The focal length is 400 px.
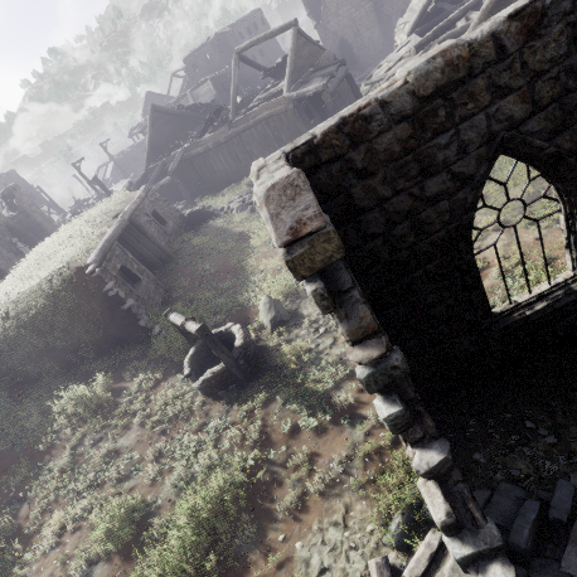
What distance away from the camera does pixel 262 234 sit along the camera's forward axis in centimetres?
1749

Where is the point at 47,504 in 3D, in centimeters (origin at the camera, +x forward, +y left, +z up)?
(921, 547, -495)

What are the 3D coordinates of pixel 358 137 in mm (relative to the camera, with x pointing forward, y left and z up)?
(5099, -883, 1846)

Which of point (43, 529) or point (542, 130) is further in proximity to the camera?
point (43, 529)

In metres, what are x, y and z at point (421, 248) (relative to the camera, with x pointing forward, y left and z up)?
(5.94, -1.99, 0.58)

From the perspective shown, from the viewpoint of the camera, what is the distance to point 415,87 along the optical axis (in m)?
4.87

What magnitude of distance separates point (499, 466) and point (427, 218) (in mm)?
3963

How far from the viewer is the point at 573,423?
19.3ft

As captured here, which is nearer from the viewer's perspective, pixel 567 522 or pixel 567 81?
pixel 567 522

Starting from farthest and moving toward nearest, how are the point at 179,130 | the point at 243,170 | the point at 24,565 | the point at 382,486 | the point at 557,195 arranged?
the point at 179,130 → the point at 243,170 → the point at 24,565 → the point at 382,486 → the point at 557,195

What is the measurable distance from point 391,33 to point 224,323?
147ft

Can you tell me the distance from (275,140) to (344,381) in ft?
68.9

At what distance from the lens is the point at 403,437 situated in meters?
4.63

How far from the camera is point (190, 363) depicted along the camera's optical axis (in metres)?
11.0

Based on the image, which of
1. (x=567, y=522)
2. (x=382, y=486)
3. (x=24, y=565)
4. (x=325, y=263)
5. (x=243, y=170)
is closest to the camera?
(x=325, y=263)

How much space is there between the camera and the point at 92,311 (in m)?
13.2

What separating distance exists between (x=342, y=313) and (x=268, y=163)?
214cm

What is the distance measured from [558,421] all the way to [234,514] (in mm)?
5767

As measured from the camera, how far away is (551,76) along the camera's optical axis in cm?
499

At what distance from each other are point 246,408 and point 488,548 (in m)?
6.26

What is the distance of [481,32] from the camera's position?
474 centimetres

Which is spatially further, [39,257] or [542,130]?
[39,257]

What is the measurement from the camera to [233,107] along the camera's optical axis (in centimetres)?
2781
